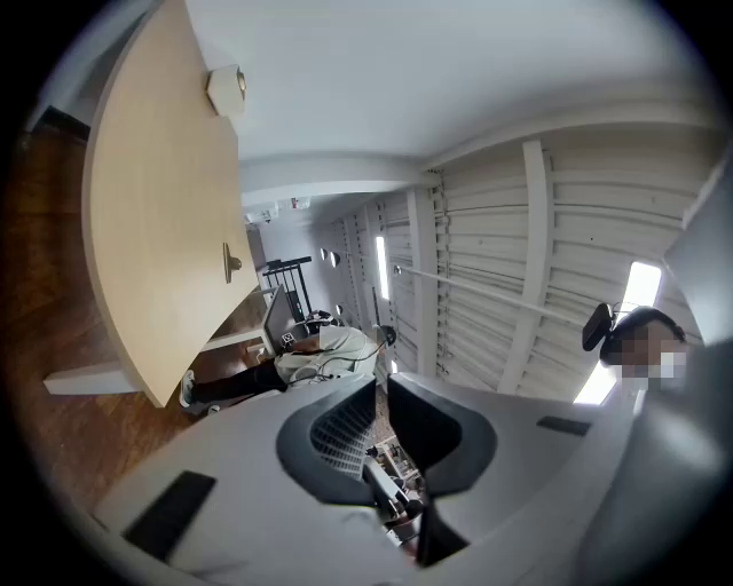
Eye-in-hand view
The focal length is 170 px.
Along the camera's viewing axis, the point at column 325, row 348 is 1.00 m out.
